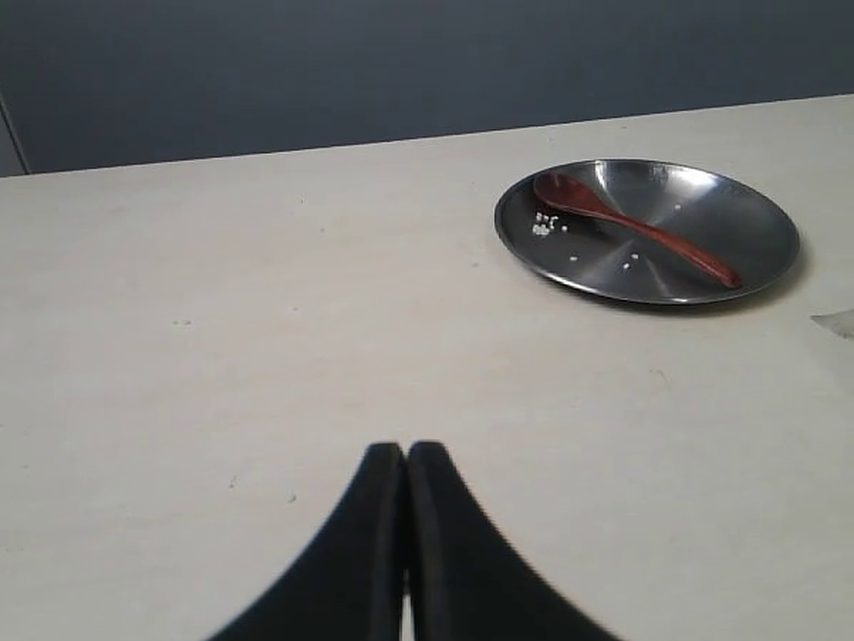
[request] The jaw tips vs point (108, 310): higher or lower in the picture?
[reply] lower
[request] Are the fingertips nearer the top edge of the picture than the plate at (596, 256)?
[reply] no
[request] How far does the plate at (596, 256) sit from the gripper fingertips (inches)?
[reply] 15.1 in
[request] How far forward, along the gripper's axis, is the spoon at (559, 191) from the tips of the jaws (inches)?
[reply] 16.7 in
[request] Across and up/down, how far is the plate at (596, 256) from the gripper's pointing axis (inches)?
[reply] right 5.2 in; down 2.4 in
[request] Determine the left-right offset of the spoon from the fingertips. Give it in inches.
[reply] right 4.8 in
